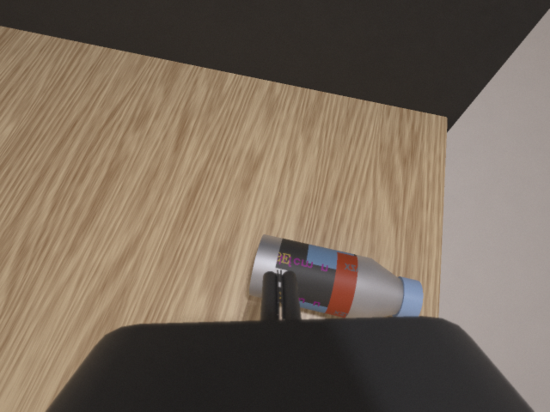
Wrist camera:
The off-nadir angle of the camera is 24°.
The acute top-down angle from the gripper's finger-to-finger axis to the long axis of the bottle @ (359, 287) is 14°.
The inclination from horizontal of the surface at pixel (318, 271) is 2°.
